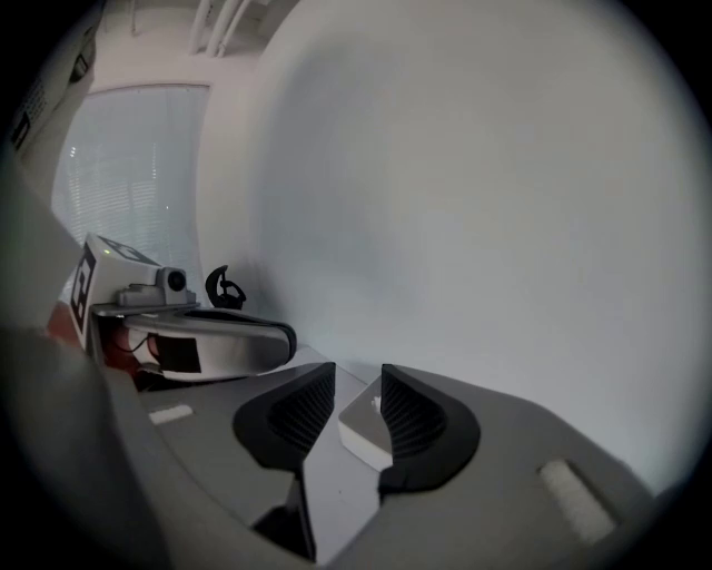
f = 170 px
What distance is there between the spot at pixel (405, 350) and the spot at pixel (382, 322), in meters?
about 0.064 m
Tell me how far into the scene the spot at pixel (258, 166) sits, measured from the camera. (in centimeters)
about 60.1 cm
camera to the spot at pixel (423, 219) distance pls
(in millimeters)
about 209 mm
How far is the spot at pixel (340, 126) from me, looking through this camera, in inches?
about 10.3 in
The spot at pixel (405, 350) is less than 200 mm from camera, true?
nope
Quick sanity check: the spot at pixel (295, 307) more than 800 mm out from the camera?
nope
